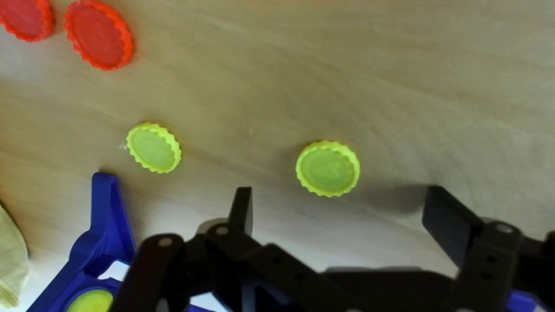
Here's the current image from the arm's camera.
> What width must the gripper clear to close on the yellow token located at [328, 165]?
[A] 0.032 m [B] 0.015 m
A
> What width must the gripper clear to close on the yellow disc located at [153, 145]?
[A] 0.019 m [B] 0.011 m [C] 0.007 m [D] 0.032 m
D
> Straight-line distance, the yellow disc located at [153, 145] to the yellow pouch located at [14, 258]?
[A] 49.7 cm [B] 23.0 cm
B
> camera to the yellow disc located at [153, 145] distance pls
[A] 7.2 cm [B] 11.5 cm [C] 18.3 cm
C
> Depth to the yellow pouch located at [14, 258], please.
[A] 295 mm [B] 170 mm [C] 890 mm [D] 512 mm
A
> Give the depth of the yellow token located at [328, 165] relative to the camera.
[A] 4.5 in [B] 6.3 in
B
